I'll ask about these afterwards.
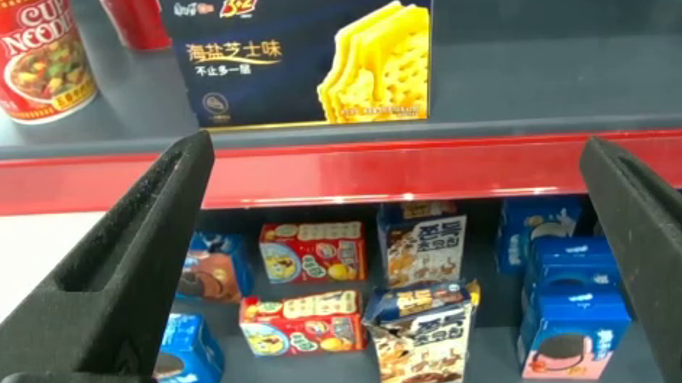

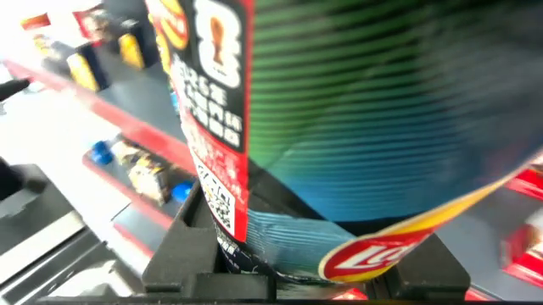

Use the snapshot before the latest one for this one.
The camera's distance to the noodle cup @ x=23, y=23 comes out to 305 mm.
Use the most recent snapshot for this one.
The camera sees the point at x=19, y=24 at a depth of 687 mm.
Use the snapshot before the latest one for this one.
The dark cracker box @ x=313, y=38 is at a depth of 280 mm.
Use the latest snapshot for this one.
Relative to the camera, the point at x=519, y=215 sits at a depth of 392 mm.
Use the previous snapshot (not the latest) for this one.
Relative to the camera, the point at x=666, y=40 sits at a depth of 343 mm.
